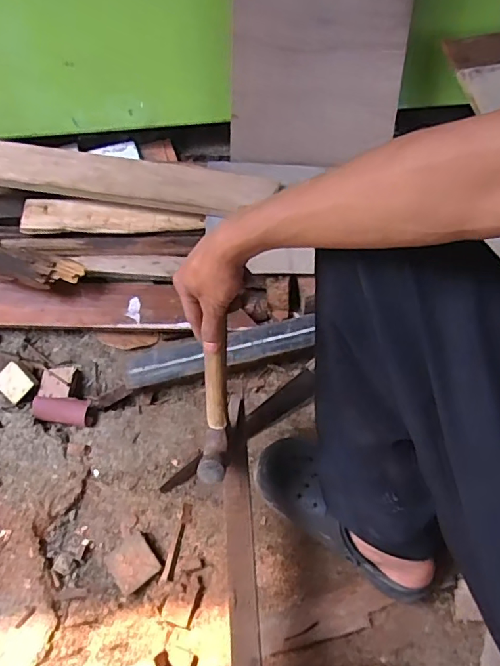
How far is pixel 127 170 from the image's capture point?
96.8 centimetres

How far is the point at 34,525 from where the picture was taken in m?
0.771

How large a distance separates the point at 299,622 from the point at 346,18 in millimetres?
985

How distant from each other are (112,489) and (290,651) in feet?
1.085

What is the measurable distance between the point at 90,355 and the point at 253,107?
0.583 metres

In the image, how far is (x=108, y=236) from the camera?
94.5 cm

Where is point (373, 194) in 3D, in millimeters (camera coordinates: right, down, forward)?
(87, -98, 368)

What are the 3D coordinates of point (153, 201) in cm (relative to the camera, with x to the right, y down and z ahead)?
(-17.8, -24.4, 96.2)

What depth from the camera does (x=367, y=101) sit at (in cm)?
106.4

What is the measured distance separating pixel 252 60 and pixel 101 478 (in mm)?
789

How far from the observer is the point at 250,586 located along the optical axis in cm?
59.8

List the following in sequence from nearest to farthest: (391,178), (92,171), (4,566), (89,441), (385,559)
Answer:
(391,178), (385,559), (4,566), (89,441), (92,171)

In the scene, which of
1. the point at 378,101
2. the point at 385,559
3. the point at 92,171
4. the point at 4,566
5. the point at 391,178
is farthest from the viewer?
the point at 378,101

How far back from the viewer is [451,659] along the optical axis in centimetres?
69.3

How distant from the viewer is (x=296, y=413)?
845 millimetres

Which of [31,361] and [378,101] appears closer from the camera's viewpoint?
[31,361]

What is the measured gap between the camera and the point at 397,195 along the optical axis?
1.162 ft

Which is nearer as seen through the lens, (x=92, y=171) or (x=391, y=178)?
(x=391, y=178)

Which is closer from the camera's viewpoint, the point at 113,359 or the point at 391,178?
the point at 391,178

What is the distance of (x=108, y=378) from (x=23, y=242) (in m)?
0.287

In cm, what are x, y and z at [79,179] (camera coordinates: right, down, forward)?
(-31.1, -28.2, 95.4)

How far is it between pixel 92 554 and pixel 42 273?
1.457 ft

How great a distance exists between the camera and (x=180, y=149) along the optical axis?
1.126 metres
